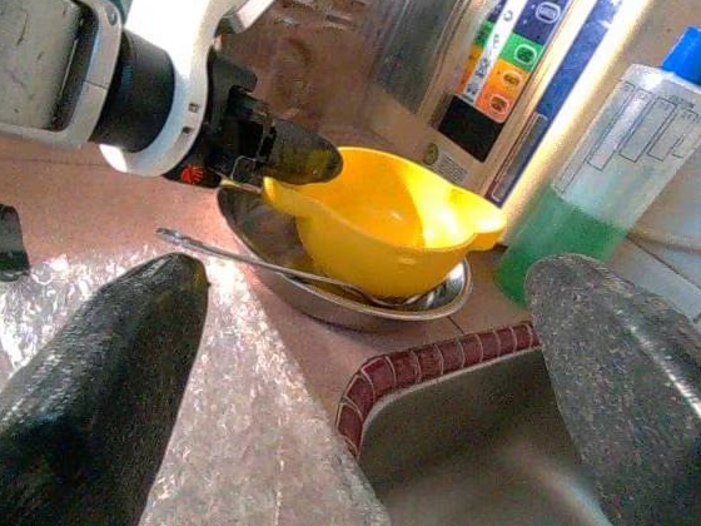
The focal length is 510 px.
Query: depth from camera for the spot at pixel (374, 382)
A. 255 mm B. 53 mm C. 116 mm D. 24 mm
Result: A
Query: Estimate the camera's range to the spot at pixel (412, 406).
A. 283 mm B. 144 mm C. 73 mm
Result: A
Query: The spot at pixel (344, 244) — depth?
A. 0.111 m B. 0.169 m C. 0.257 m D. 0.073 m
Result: C
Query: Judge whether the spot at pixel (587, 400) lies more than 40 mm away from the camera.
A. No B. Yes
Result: B
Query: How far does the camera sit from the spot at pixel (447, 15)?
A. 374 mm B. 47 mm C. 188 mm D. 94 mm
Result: A
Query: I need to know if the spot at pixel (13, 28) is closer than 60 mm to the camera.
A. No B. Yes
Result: A
